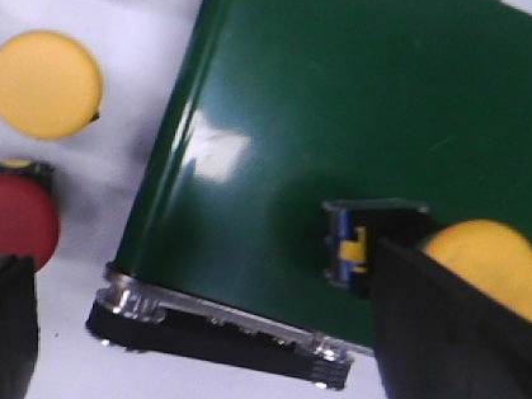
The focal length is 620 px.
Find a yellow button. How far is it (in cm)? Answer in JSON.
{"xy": [43, 74], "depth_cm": 21.1}
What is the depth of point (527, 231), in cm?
25.7
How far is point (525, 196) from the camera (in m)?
0.256
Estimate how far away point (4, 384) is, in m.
0.102
